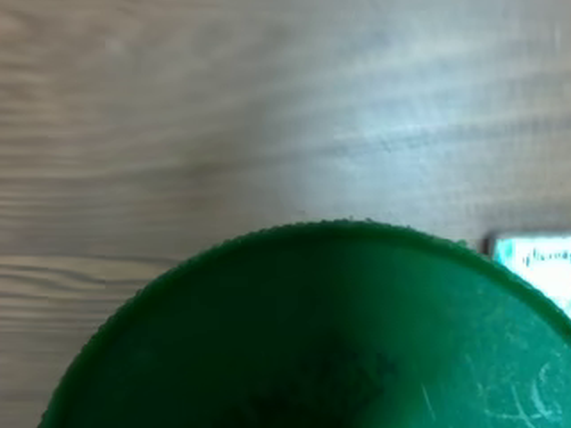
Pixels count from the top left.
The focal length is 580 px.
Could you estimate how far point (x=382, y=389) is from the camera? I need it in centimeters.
It's 6.0 centimeters away.
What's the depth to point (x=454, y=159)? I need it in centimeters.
About 30.5 centimeters from the camera.
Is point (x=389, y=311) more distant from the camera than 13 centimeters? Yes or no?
no
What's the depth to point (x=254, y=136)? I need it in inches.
12.1 inches from the camera.
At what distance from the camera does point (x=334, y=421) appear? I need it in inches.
2.4 inches, roughly.
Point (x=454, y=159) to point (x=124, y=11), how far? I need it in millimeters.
My estimate is 187 millimeters.
